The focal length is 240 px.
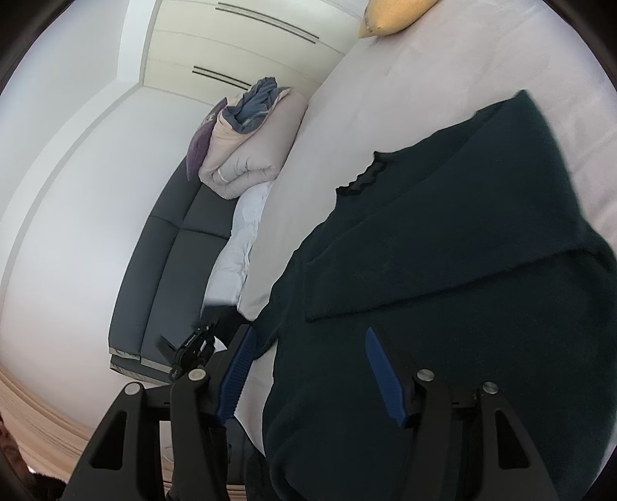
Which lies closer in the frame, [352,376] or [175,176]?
[352,376]

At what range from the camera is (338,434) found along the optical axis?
0.201 m

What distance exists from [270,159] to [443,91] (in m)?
0.982

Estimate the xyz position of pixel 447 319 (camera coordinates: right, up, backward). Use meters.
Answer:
(0.105, -0.039, -0.156)

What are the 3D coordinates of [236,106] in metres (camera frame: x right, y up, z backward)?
(-0.378, 0.838, -0.980)

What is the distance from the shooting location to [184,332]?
1190 mm

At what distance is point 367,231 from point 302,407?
236 mm

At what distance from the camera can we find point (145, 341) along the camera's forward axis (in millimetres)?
1066

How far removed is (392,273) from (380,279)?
0.016 meters

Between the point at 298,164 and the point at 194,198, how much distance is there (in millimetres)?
1001

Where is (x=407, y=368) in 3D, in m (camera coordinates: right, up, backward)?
(0.038, -0.040, -0.082)

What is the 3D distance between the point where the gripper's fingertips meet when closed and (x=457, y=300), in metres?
0.114

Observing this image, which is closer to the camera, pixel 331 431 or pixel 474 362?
pixel 474 362

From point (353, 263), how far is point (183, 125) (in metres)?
2.439

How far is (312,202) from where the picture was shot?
1.819 feet

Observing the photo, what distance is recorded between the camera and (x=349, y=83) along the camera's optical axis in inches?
25.56

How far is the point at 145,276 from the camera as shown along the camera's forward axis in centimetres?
117.9

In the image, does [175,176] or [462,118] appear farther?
[175,176]

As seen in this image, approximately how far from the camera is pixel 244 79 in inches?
68.54

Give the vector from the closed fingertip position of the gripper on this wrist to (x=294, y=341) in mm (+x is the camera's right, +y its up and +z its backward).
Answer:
(-25, -80, -231)

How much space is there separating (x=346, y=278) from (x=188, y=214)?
4.827ft

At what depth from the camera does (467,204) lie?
0.162 metres

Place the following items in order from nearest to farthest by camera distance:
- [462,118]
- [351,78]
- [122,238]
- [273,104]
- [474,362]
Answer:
[474,362], [462,118], [351,78], [273,104], [122,238]

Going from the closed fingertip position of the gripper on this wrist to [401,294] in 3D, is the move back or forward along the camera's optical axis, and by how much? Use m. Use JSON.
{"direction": "forward", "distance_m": 0.073}

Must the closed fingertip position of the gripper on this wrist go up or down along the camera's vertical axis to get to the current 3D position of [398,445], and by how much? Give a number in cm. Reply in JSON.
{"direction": "down", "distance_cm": 10.5}

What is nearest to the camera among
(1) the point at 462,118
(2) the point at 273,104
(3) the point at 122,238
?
(1) the point at 462,118

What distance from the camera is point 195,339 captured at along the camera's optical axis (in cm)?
39.2
